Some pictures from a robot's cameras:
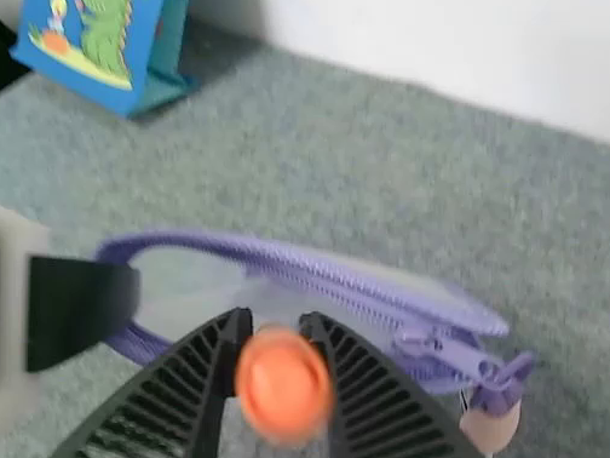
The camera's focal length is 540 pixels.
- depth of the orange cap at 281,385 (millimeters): 103
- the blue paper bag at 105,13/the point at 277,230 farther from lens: blue paper bag at 105,13
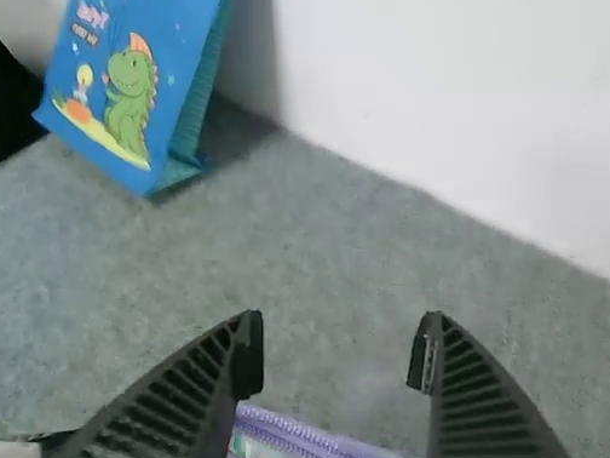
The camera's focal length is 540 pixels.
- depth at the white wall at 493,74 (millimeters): 395
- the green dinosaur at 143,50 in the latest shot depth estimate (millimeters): 505
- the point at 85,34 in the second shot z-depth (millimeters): 545
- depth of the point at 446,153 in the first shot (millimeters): 422
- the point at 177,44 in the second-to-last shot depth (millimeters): 495
